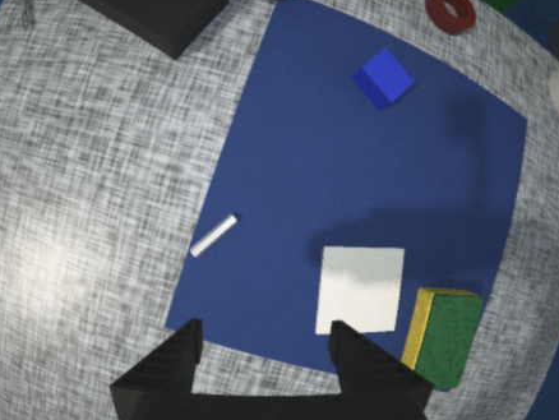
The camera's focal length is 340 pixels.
Question: dist the block at pixel column 382, row 79 to the sponge at pixel column 442, row 335?
A: 22.1 cm
B: 11.8 cm
Answer: A: 22.1 cm

Question: How far does the camera sit from the block at pixel column 382, row 79?
A: 12.6 cm
B: 25.6 cm
C: 6.2 cm
D: 3.1 cm
Answer: B: 25.6 cm

Question: Camera distance of the tile at pixel column 359, row 287?
A: 19.2 cm
B: 27.8 cm
C: 13.3 cm
D: 40.2 cm
Answer: B: 27.8 cm

Question: What depth does the camera see pixel column 476, row 42 at?
A: 61.7 cm
B: 125.1 cm
C: 30.4 cm
Answer: C: 30.4 cm

Question: How far is the bolt at pixel column 23, row 5 from where the picture was taken?
A: 11.2 cm
B: 22.0 cm
C: 43.2 cm
Answer: B: 22.0 cm

Question: the depth at pixel column 306, row 120?
A: 15.9 cm
B: 27.2 cm
Answer: B: 27.2 cm

